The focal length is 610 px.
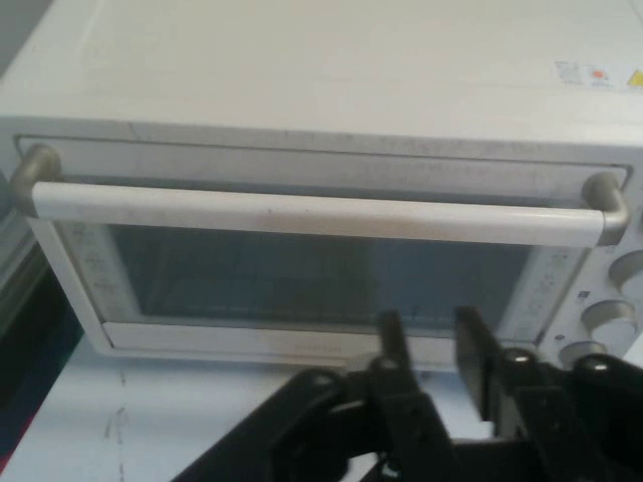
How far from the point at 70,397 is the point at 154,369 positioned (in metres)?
0.078

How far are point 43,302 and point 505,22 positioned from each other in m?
0.575

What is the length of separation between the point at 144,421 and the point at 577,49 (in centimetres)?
47.5

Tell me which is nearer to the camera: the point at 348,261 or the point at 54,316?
the point at 348,261

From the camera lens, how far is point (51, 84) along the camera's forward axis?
0.395 metres

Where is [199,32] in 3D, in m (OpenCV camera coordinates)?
(-0.088, -0.149, 0.437)

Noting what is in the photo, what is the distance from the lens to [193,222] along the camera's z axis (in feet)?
1.196

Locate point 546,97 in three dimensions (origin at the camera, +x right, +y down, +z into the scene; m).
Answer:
(0.147, -0.094, 0.402)

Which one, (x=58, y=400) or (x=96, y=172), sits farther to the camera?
(x=58, y=400)

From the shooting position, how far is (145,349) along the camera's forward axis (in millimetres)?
576

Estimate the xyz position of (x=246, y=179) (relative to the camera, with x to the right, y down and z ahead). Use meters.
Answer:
(-0.050, -0.041, 0.405)

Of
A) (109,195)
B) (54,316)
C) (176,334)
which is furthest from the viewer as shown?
(54,316)

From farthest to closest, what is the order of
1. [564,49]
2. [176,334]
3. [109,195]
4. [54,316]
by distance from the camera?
[54,316] > [176,334] > [564,49] > [109,195]

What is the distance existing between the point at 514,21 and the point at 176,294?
0.344 m

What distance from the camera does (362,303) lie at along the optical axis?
516mm

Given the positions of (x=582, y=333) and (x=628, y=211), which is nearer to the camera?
(x=628, y=211)

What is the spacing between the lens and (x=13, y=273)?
0.669 meters

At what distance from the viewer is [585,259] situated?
43.7 cm

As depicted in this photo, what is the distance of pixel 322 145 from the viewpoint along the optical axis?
383 mm

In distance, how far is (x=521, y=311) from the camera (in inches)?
19.49

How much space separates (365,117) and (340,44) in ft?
0.262

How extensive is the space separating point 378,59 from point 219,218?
0.163 meters

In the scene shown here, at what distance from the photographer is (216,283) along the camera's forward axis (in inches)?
19.89
